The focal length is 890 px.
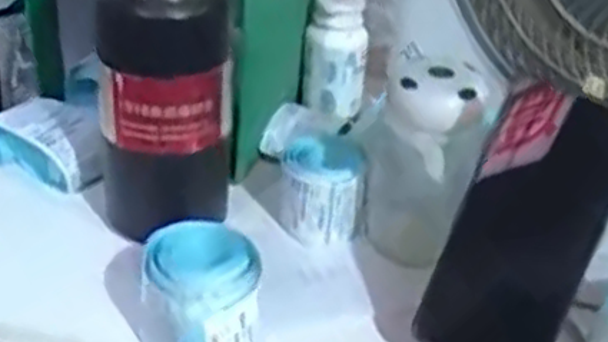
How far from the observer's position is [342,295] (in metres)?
0.566

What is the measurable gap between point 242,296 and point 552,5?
1.022 ft

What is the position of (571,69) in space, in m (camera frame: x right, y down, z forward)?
(0.190, -0.072, 0.627)

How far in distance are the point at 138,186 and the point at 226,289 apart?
186mm

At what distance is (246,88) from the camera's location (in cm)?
63.3

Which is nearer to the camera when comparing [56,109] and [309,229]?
[309,229]

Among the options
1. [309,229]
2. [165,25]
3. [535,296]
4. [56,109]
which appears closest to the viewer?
[535,296]

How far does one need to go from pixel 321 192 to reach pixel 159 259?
12.6 centimetres

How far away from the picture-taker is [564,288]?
47.4 cm

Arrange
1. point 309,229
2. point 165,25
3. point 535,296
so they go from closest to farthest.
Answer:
point 535,296
point 165,25
point 309,229

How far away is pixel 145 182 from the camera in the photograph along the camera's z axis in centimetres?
65.1

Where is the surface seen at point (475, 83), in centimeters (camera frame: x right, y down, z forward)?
(10.5, -5.3, 54.2)

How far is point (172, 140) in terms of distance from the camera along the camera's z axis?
552mm

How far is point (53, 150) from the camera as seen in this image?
62.6cm

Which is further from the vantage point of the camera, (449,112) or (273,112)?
(273,112)

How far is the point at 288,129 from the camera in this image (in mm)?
684

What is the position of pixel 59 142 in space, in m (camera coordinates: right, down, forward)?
(-0.168, -0.020, 0.628)

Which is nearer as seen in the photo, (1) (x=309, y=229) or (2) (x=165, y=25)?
(2) (x=165, y=25)

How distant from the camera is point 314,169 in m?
0.611

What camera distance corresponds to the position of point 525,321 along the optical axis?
0.481 meters

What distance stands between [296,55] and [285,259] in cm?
17.9

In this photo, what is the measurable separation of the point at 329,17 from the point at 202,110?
174 mm
